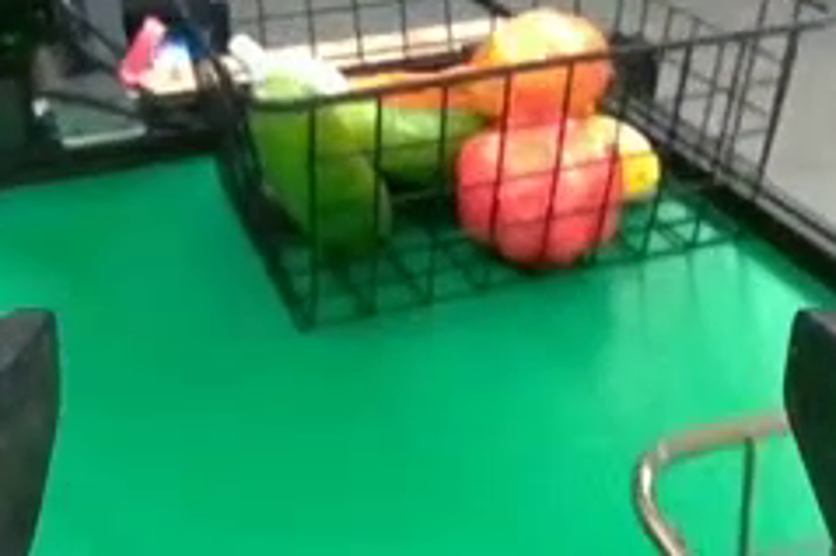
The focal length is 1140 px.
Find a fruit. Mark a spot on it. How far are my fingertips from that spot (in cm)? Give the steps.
Where the fingertips would meet: pixel (458, 372), depth ≈ 10.9 cm
Fruit: pixel (540, 173), depth ≈ 50.8 cm
Forward = object depth − fingertip depth = 50.8 − 10.9 = 39.9 cm
Right of the fingertips ≈ 7.6 cm
Down from the fingertips ≈ -2.1 cm
Distance = √(forward² + right² + down²) = √(39.9² + 7.6² + (-2.1)²) = 40.7 cm
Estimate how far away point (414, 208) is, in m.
0.610
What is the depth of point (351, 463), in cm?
43.5
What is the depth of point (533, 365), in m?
0.490
